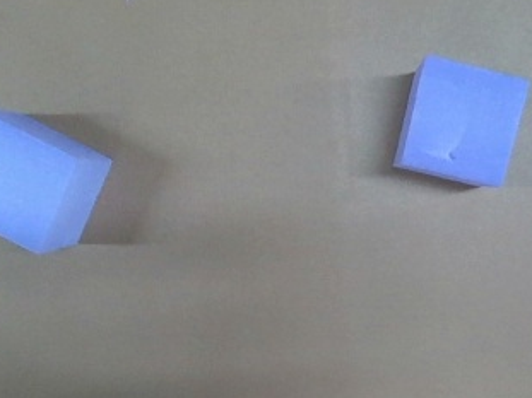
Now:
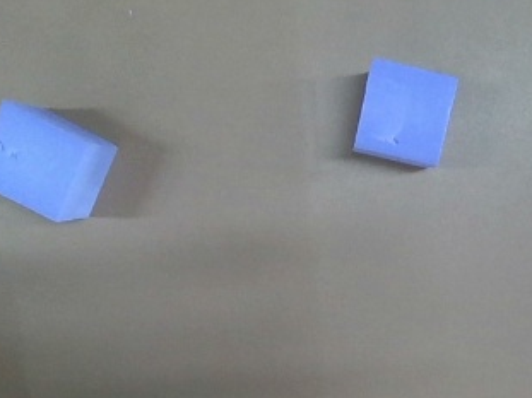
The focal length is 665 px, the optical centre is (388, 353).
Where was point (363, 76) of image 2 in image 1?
[408, 76]
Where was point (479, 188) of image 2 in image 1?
out of view
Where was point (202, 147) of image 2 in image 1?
[213, 161]
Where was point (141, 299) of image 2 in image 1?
[139, 340]
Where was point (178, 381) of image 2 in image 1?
out of view
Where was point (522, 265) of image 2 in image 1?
out of view
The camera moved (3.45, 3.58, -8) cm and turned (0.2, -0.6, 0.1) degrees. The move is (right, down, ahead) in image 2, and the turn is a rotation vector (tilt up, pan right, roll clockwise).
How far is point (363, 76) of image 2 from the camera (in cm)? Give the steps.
Match in image 1: (408, 76)
Lens distortion: small
Without the rotation = (408, 76) rotated by (-0.2, 0.6, -0.1) degrees = (414, 79)
Parallax in x = 414 - 363 = 51 px
Pixels from centre = 414 - 388 = 26 px
Depth = (focal length * move right - pixels from centre * move ahead) / parallax = (665 * 3.45 - 26 * (-8)) / 51 = (2294.25 - (-208)) / 51 = 2502.25 / 51 = 49.1 cm
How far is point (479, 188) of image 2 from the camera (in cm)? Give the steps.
Match in image 1: out of view, so can't triangulate
Estimated depth ≈ 51.9 cm
